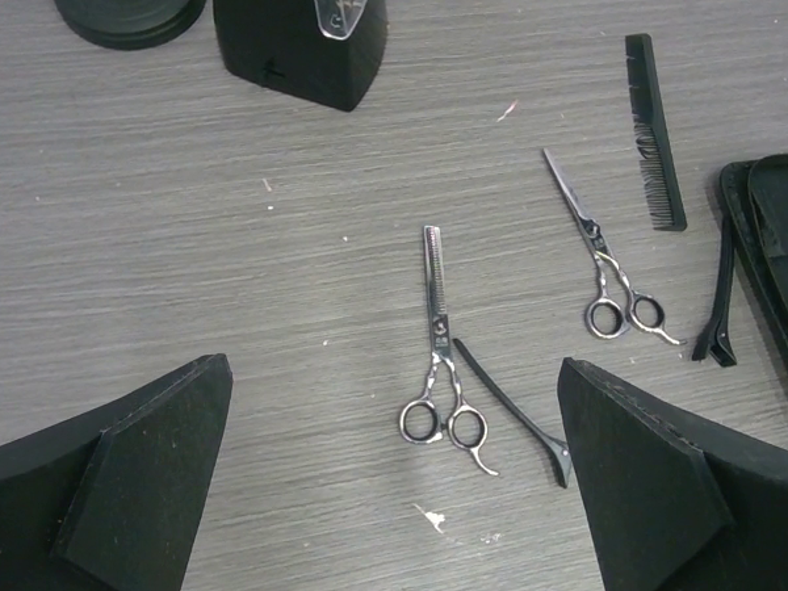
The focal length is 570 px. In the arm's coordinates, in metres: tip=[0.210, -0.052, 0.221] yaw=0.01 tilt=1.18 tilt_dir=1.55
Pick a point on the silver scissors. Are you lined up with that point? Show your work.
Silver scissors: pixel (432, 237)
Spot straight below the gripper: (371, 432)
Offset right in the picture ≈ 0.040 m
Offset up in the picture ≈ 0.130 m
Picture right, in the arm's axes = (cos(yaw), sin(yaw)) = (cos(0.01), sin(0.01)) = (1.000, 0.010)
Picture up, in the arm's axes = (-sin(yaw), cos(yaw)) = (-0.010, 1.000)
Move = offset right * picture right + offset up * picture up = 0.040 * (1.000, 0.010) + 0.130 * (-0.010, 1.000) = (0.039, 0.130) m
Goal = tip + move = (0.210, -0.052) + (0.039, 0.130) = (0.249, 0.078) m
Length of the move = sqrt(0.039^2 + 0.130^2) = 0.136 m
Lined up (within 0.02 m)? 0.136 >= 0.02, so no
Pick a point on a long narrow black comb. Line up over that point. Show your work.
Long narrow black comb: pixel (652, 139)
Spot straight below the gripper: (371, 432)
Offset right in the picture ≈ 0.209 m
Offset up in the picture ≈ 0.216 m
Picture right, in the arm's axes = (cos(yaw), sin(yaw)) = (cos(0.01), sin(0.01)) = (1.000, 0.010)
Picture up, in the arm's axes = (-sin(yaw), cos(yaw)) = (-0.010, 1.000)
Move = offset right * picture right + offset up * picture up = 0.209 * (1.000, 0.010) + 0.216 * (-0.010, 1.000) = (0.207, 0.218) m
Goal = tip + move = (0.210, -0.052) + (0.207, 0.218) = (0.417, 0.166) m
Length of the move = sqrt(0.207^2 + 0.218^2) = 0.301 m
Already lined up (within 0.02 m)? 0.301 >= 0.02, so no
